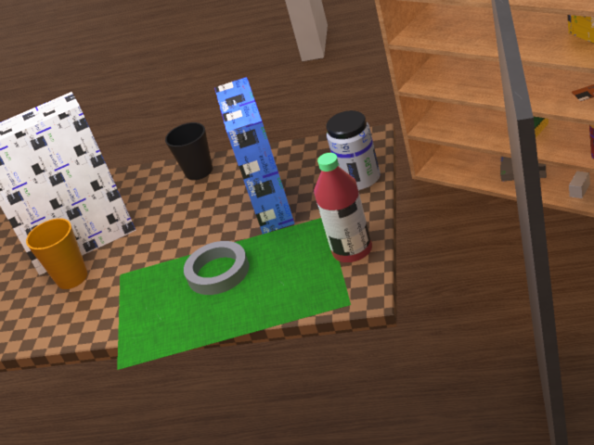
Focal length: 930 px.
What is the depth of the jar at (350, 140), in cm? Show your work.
Physical size ≈ 14.2 cm
Edge pixels: (343, 111), (362, 189)
Apparent size = sqrt((362 - 343)^2 + (189 - 111)^2) = 80 px
Depth = focal length * physical size / apparent size = 930 * 14.2 / 80 = 165.1 cm
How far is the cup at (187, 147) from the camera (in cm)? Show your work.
Physical size ≈ 11.1 cm
Edge pixels: (183, 124), (194, 180)
Apparent size = sqrt((194 - 183)^2 + (180 - 124)^2) = 57 px
Depth = focal length * physical size / apparent size = 930 * 11.1 / 57 = 181.1 cm
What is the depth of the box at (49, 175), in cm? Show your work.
Physical size ≈ 28.3 cm
Edge pixels: (21, 114), (84, 253)
Apparent size = sqrt((84 - 21)^2 + (253 - 114)^2) = 153 px
Depth = focal length * physical size / apparent size = 930 * 28.3 / 153 = 172.0 cm
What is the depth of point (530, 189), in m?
1.22
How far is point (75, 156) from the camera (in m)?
1.61
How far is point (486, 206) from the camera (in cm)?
261.0
